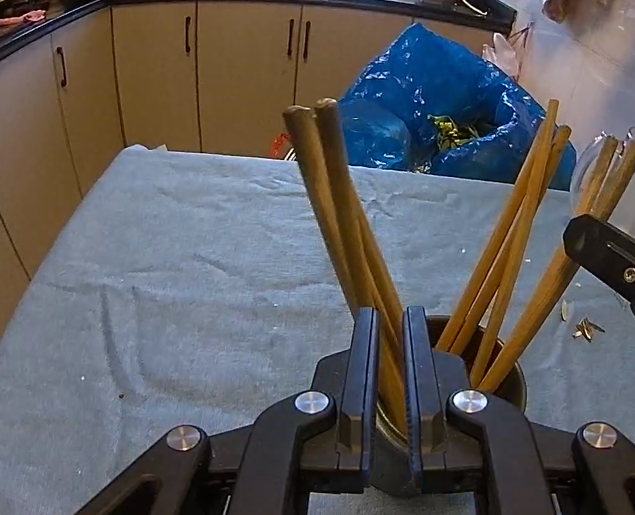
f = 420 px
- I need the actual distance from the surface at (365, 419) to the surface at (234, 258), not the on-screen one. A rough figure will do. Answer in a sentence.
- A straight line from the surface at (365, 419) to the surface at (234, 258) would be 32 cm long.
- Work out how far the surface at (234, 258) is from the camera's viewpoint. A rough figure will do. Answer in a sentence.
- Along the camera's viewing axis, the surface at (234, 258) is 38 cm out.
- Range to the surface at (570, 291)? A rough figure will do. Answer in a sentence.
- The estimated depth of the surface at (570, 291) from the camera is 37 cm.
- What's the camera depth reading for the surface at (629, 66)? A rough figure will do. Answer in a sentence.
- The distance from the camera to the surface at (629, 66) is 57 cm.
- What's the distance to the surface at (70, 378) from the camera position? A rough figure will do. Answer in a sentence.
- The camera depth at the surface at (70, 378) is 27 cm.
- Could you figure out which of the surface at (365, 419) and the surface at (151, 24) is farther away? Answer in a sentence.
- From the camera's viewpoint, the farther of the surface at (365, 419) and the surface at (151, 24) is the surface at (151, 24).
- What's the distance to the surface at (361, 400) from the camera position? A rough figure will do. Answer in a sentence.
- The surface at (361, 400) has a depth from the camera of 8 cm.
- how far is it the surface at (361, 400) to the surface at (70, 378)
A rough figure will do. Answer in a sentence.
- A string stretched from the surface at (361, 400) to the surface at (70, 378) would measure 29 cm.
